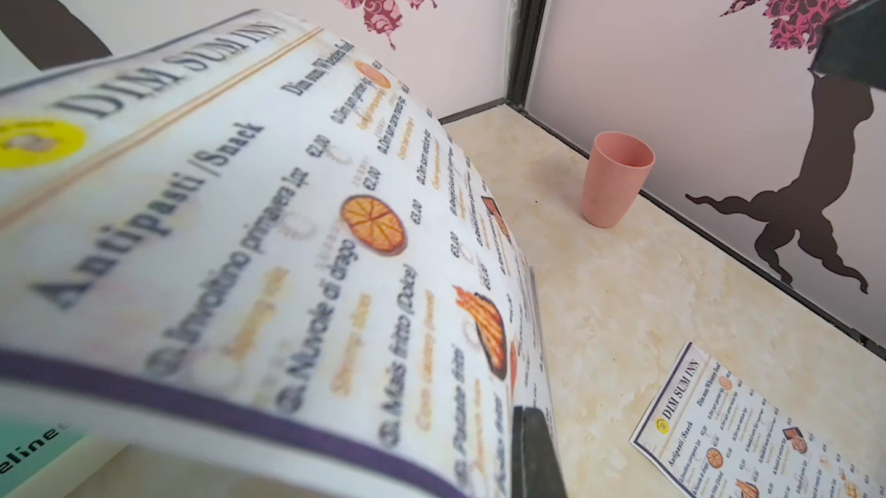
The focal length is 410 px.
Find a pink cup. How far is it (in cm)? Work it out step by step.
Pixel: (629, 151)
Opposite edges: (586, 173), (641, 188)
Apparent size = √((641 - 586)² + (188 - 173)²) = 57 px
Real size ≈ 6.9 cm
Depth = focal length · real size / apparent size = 410 · 6.9 / 57 = 49.6 cm
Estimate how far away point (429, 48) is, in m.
0.658
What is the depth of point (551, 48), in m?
0.756
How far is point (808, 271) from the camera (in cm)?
59.1
